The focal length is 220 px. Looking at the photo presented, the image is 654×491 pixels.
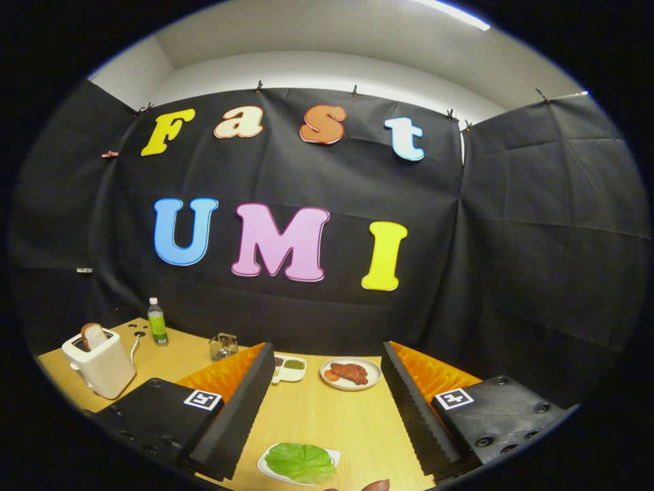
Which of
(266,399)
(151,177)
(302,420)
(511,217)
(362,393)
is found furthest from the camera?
(151,177)

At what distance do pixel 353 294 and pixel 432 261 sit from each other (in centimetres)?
37.5

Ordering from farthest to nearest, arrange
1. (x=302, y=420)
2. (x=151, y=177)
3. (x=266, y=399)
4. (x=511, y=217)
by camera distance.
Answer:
(x=151, y=177)
(x=511, y=217)
(x=266, y=399)
(x=302, y=420)

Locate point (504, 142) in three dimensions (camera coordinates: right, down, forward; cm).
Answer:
(70.5, -49.0, 58.3)

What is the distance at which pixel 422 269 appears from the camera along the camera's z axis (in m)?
0.862

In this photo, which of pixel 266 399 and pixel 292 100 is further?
pixel 292 100

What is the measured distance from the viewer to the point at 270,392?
48.4 cm

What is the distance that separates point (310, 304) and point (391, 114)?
1.068 m

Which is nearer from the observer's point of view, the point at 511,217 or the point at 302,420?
the point at 302,420

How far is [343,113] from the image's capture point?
2.883ft

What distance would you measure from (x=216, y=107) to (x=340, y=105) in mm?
639

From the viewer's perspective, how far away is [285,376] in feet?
1.838

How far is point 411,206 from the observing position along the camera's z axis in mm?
870

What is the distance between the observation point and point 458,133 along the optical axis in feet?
2.839

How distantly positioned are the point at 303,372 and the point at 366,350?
0.336 meters

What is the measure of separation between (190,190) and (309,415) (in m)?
1.025

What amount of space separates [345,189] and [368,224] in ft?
0.588

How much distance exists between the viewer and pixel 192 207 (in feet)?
2.661

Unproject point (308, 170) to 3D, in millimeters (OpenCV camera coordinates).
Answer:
(-74, -347, 850)

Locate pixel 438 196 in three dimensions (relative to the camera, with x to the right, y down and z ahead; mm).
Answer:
(490, -253, 883)

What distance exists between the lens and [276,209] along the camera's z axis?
0.834 meters

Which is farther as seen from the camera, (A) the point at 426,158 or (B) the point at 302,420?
(A) the point at 426,158

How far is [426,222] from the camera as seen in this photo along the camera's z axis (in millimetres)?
872
